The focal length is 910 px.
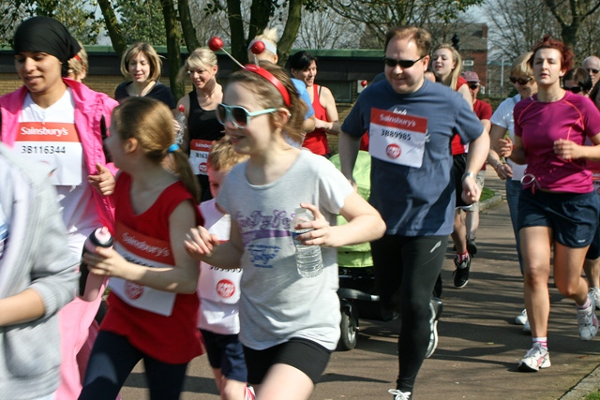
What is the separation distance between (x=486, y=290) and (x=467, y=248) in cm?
84

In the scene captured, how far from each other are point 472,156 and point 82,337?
2.32 metres

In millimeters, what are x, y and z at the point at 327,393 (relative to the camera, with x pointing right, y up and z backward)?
(169, -1183, -5555)

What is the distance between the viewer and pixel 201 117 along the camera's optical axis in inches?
276

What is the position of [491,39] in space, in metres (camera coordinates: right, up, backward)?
(12.58, 10.52, -59.78)

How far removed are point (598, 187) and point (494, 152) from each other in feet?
3.04

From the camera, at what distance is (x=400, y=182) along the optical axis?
16.7 ft

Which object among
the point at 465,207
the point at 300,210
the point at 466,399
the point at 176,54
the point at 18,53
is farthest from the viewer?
the point at 176,54

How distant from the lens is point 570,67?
245 inches

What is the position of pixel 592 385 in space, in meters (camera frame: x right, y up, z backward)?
(1.78, -1.13, -5.55)

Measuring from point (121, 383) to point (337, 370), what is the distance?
2.74 meters

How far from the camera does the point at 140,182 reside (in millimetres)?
3725

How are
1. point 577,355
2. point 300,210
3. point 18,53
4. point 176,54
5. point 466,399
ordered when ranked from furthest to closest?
point 176,54 > point 577,355 > point 466,399 > point 18,53 > point 300,210

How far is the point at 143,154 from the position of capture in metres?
3.69

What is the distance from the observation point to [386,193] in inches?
202

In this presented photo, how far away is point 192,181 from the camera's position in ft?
12.4

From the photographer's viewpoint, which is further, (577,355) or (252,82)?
(577,355)

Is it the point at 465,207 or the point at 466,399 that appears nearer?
the point at 466,399

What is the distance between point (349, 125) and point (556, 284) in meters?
1.98

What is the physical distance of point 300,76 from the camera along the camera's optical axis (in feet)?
27.1

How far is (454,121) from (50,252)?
117 inches

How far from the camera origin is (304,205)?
319cm

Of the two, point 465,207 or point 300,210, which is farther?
point 465,207
